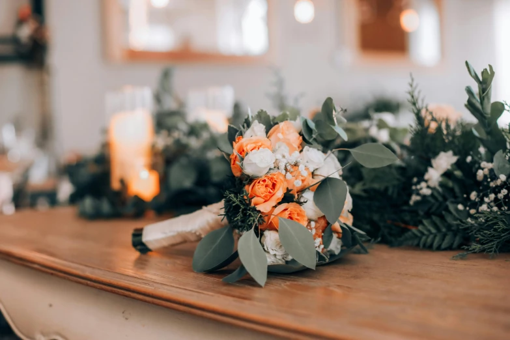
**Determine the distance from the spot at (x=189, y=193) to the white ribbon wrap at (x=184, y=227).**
0.433 m.

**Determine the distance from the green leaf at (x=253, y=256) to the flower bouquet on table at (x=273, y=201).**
0.078 m.

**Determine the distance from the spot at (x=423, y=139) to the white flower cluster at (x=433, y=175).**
0.062 m.

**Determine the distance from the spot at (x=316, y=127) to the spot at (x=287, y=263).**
0.181 m.

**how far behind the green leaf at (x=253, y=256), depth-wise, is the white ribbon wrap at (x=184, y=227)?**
0.160 m.

